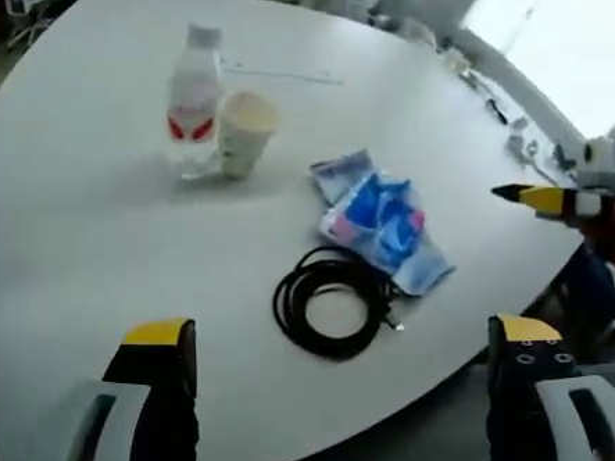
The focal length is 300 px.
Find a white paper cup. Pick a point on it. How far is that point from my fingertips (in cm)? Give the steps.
Where the fingertips would meet: pixel (325, 310), depth ~ 12.4 cm
White paper cup: pixel (246, 118), depth ~ 30.2 cm
Ahead = object depth - fingertip depth = 30.2 - 12.4 = 17.8 cm
Right of the fingertips ~ -9.0 cm
Down from the fingertips ~ -13.5 cm
Total distance = sqrt(ahead**2 + right**2 + down**2) = sqrt(17.8**2 + (-9.0)**2 + (-13.5)**2) = 24.1 cm
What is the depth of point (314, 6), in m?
3.148
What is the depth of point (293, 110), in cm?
48.0
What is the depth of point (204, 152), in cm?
29.3
